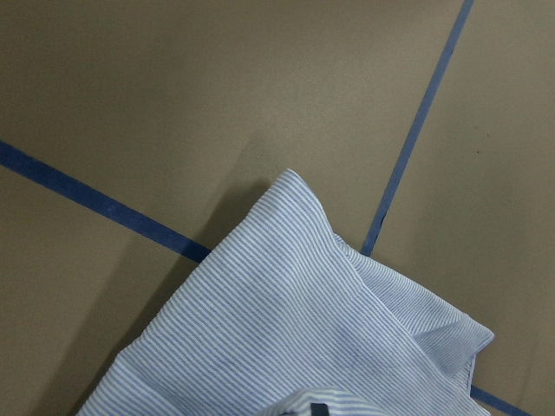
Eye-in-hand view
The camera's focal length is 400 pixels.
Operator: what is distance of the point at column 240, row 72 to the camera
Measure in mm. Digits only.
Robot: 240
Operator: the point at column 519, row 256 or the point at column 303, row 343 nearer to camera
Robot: point at column 303, row 343
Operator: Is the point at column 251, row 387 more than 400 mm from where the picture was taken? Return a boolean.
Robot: false
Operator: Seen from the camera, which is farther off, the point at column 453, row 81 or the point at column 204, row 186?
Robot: point at column 453, row 81
